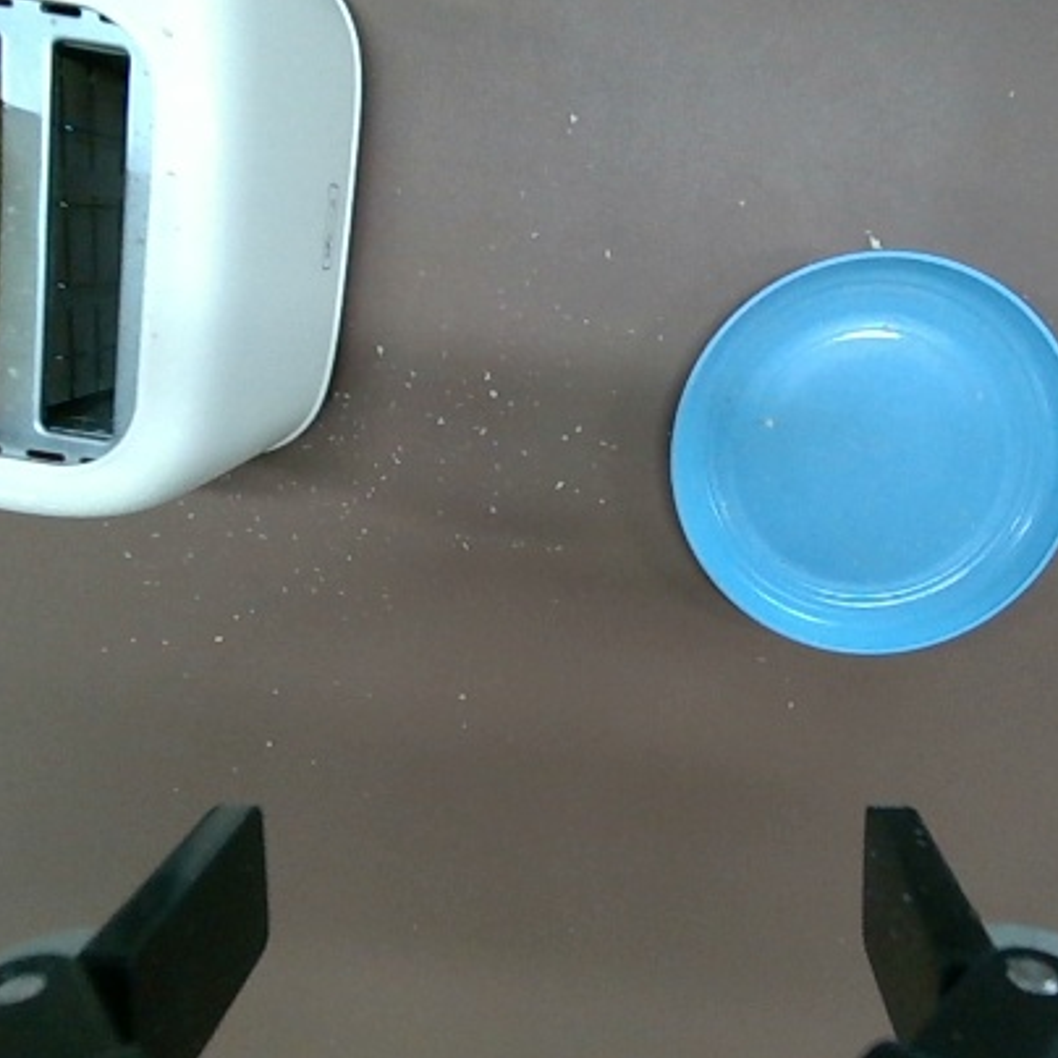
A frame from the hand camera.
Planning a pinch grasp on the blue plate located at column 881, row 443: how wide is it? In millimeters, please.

I'd put it at 197 mm.

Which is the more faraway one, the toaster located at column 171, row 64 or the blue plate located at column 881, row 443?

The blue plate is more distant.

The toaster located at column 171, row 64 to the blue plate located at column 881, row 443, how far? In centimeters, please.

Close to 34.8 cm.

